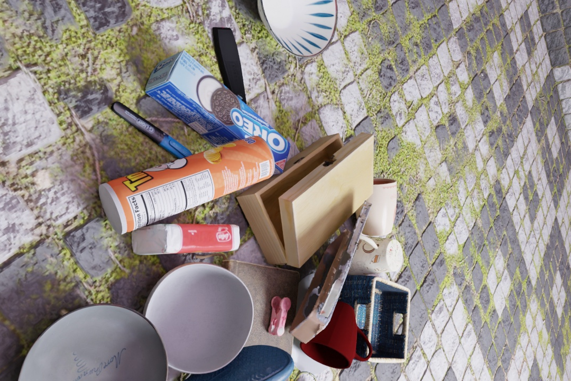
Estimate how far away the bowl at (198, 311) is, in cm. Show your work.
Edges: (198, 263), (198, 374)
Real size ≈ 14.0 cm
Size in pixels = 374 − 263 = 111 px
Focal length ≈ 490 px
Distance = focal length × real size / size in pixels = 490 × 14.0 / 111 = 61.8 cm
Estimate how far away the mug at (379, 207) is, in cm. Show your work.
Edges: (385, 178), (377, 237)
Real size ≈ 11.8 cm
Size in pixels = √((385 − 377)² + (237 − 178)²) = 60 px
Distance = focal length × real size / size in pixels = 490 × 11.8 / 60 = 96.4 cm
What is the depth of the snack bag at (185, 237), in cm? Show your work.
Edges: (131, 239), (240, 239)
Real size ≈ 13.8 cm
Size in pixels = 240 − 131 = 109 px
Distance = focal length × real size / size in pixels = 490 × 13.8 / 109 = 62.0 cm
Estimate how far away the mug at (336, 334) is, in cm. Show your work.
Edges: (352, 307), (308, 356)
Real size ≈ 10.8 cm
Size in pixels = √((352 − 308)² + (356 − 307)²) = 66 px
Distance = focal length × real size / size in pixels = 490 × 10.8 / 66 = 80.2 cm
